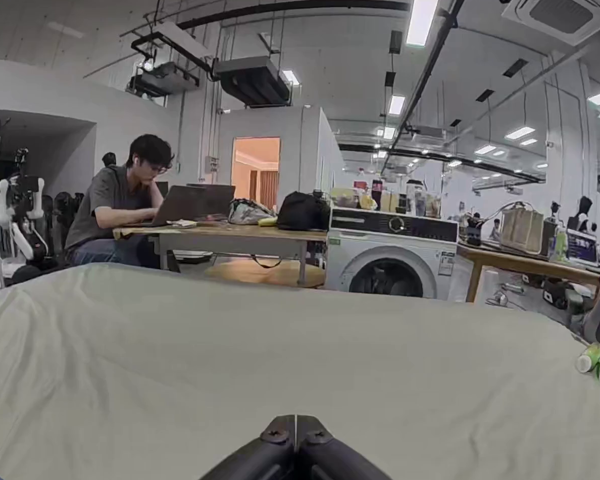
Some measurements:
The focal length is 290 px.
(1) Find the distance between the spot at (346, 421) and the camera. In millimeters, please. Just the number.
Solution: 315
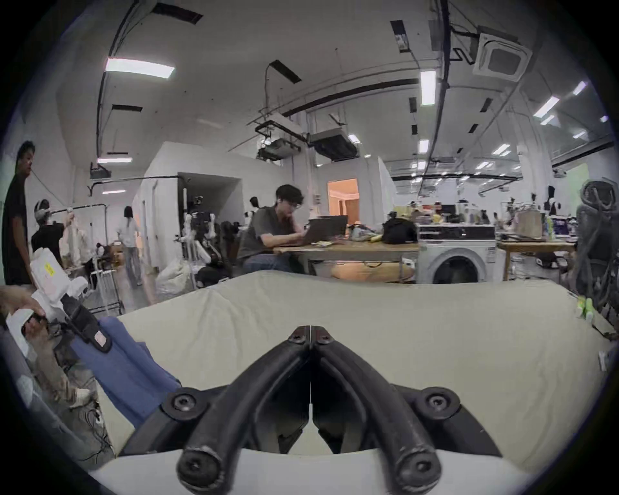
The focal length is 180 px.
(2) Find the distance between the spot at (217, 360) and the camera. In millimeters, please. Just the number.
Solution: 362
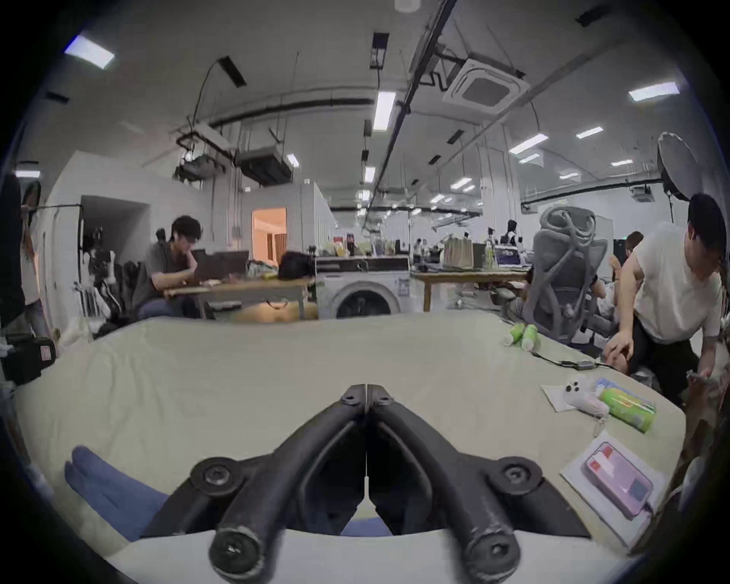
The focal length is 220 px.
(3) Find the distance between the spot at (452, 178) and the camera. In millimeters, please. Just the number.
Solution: 7102
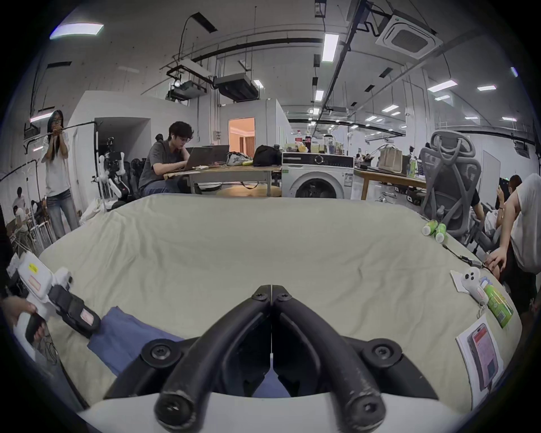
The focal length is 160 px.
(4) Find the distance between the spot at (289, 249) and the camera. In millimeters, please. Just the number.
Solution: 426
